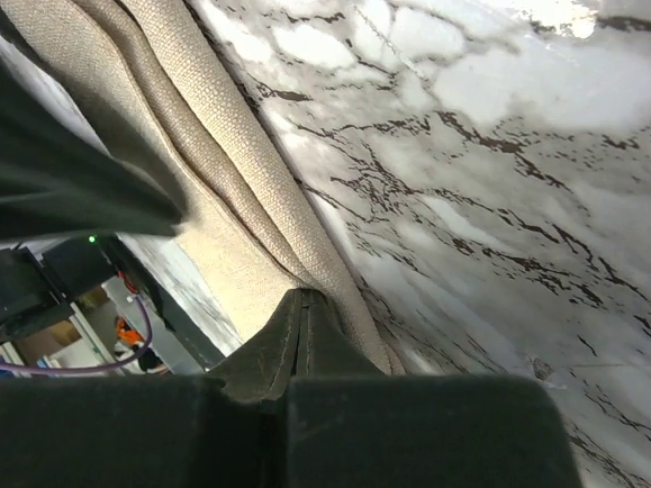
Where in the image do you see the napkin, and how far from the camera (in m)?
[219,161], 0.132 m

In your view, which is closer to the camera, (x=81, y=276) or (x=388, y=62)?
(x=388, y=62)

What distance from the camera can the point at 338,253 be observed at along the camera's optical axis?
5.31 inches

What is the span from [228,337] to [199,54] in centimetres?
24.4

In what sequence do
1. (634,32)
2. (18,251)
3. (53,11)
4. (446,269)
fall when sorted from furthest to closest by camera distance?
1. (18,251)
2. (53,11)
3. (446,269)
4. (634,32)

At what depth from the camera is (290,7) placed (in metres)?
0.091

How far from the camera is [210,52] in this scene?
0.120 metres

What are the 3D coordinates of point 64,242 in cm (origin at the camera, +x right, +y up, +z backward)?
(-28.1, 0.2, -47.0)

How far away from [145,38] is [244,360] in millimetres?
96

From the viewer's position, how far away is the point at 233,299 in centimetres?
19.1

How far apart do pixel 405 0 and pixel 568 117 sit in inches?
1.26

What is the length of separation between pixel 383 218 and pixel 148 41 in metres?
0.082

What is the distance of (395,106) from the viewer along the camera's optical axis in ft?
0.283

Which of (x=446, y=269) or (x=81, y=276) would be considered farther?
(x=81, y=276)

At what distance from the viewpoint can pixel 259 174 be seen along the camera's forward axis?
125 millimetres

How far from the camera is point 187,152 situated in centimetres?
13.5

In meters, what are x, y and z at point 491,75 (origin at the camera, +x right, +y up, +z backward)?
(0.026, 0.026, -0.068)

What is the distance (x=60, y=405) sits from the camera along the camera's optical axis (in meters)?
0.033
